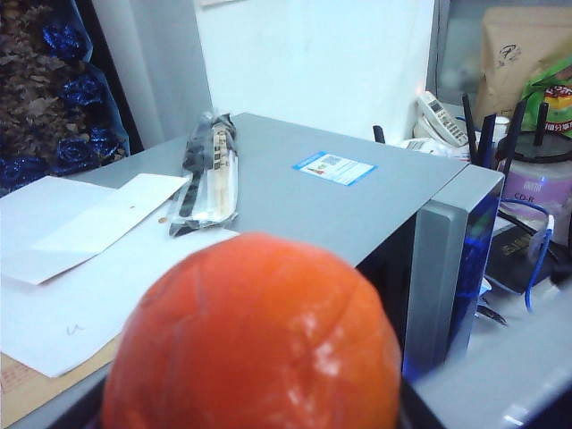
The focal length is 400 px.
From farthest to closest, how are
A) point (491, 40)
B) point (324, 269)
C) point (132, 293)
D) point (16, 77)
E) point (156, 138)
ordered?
point (491, 40)
point (156, 138)
point (16, 77)
point (132, 293)
point (324, 269)

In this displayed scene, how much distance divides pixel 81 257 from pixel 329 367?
236 mm

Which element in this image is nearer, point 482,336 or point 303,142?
point 303,142

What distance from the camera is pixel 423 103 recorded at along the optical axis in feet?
3.117

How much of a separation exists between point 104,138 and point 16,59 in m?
0.131

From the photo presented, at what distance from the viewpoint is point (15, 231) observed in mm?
302

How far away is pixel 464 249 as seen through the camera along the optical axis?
1.037ft

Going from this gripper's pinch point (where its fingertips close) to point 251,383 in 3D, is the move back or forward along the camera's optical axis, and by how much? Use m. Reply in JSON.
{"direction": "back", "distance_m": 0.019}

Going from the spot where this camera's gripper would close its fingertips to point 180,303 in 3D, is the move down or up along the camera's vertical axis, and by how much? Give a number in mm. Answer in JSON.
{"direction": "up", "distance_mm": 19}

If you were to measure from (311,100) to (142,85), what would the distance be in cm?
29.3

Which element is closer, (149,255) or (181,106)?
(149,255)

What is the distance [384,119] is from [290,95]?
29.9cm

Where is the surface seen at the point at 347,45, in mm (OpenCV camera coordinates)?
(98, -312, 745)

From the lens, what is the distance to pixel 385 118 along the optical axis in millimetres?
907

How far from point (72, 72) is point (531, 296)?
27.03 inches

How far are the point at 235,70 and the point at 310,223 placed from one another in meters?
0.393

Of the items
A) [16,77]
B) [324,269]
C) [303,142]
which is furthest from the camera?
[16,77]

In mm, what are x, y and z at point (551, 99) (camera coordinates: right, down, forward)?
(497, -223, 784)

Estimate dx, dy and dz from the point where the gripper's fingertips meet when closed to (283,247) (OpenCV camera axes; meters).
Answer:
(0.007, -0.030, 0.007)

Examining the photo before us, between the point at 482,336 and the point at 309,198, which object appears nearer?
the point at 309,198

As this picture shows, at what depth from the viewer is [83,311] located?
22.7 cm

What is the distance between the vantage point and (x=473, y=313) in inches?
16.36

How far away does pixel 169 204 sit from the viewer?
319 mm

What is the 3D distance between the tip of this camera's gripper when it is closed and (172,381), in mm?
22

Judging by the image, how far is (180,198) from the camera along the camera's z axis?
32.2cm

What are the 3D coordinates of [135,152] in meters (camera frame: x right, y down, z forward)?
(-0.222, -0.089, 0.571)

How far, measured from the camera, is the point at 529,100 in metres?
0.825
